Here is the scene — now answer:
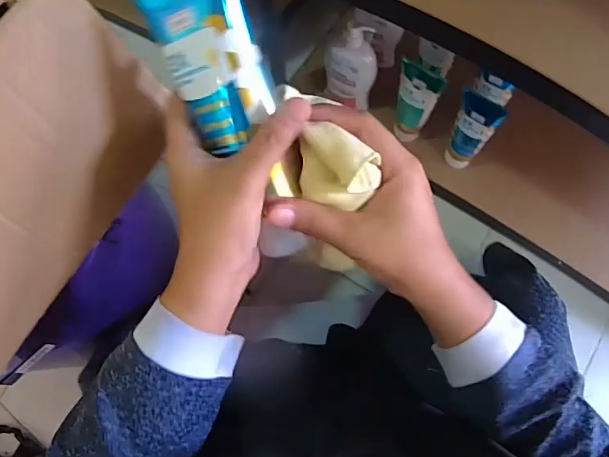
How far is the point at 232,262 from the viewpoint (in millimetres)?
284

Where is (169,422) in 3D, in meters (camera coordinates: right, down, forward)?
(-0.084, 0.125, 0.292)

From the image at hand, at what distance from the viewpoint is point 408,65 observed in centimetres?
69.3

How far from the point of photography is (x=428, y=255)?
293mm

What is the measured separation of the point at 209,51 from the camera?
0.260 m

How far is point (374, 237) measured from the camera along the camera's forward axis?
290 millimetres

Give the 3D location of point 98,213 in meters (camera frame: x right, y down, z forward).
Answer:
(-0.151, -0.010, 0.344)

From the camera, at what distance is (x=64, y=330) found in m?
0.454

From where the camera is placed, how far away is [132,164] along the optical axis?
348 millimetres

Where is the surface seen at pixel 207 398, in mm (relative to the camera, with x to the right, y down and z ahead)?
(-63, 114, 314)

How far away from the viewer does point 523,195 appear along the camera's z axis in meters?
0.834

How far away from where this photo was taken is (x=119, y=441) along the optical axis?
0.279 meters
